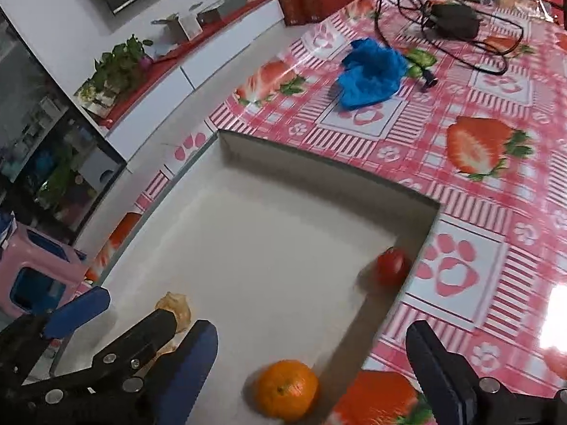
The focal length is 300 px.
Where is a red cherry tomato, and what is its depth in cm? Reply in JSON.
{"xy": [392, 266], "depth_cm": 17.6}
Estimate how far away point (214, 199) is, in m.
0.260
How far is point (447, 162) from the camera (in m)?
0.221
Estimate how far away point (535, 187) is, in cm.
18.9
